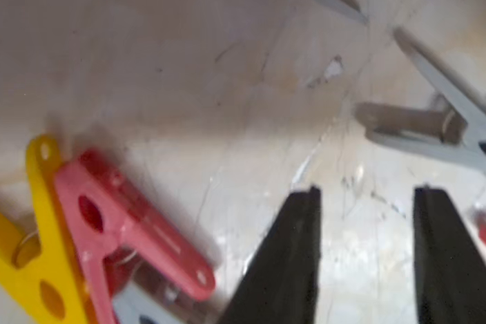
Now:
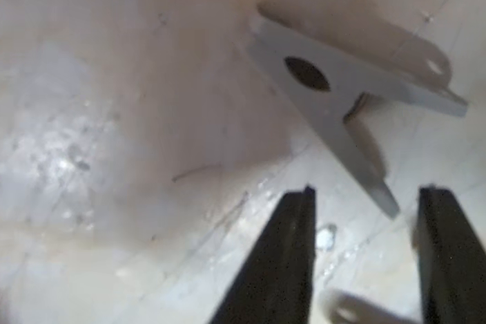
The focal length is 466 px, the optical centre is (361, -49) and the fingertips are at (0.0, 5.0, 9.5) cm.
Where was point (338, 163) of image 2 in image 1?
[319, 6]
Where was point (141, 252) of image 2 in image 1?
[215, 115]
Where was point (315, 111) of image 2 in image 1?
out of view
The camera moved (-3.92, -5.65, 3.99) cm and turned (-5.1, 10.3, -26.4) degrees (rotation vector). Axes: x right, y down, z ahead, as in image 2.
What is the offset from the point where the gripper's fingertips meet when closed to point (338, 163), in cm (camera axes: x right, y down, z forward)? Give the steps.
Match in image 1: (319, 6)
Lens distortion: small
Corrected for the turn = (319, 6) rotated by (5.1, -10.3, 26.4) degrees = (224, -78)
Shift in y = -78 - 163 = -241 px
Pixels from centre = -78 - (-49) = -29 px
Depth = (focal length · move down - pixels from centre · move ahead) / shift = (466 · (-5.65) - (-29) · 3.99) / (-241) = (-2632.9 - (-115.71)) / (-241) = -2517.19 / (-241) = 10.4 cm
Right of the camera ≈ -0.5 cm
Down from the camera ≈ 4.4 cm
From the fingertips = (right, down, depth) - fingertips = (-0.5, 4.4, 10.4) - (0.0, 5.0, 9.5) = (-0.5, -0.6, 0.9) cm
Between the fingers? maybe
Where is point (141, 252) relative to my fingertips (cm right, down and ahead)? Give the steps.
Match in image 1: (215, 115)
Lens distortion: small
Corrected for the turn = (215, 115) rotated by (5.1, -10.3, 26.4) degrees = (69, -23)
Shift in y = -23 - 252 = -275 px
Pixels from centre = -23 - (-49) = 26 px
Depth = (focal length · move down - pixels from centre · move ahead) / shift = (466 · (-5.65) - 26 · 3.99) / (-275) = (-2632.9 - 103.74) / (-275) = -2736.64 / (-275) = 10.0 cm
Right of the camera ≈ -4.7 cm
Down from the camera ≈ 6.0 cm
From the fingertips = (right, down, depth) - fingertips = (-4.7, 6.0, 10.0) - (0.0, 5.0, 9.5) = (-4.7, 1.0, 0.5) cm
Between the fingers? maybe
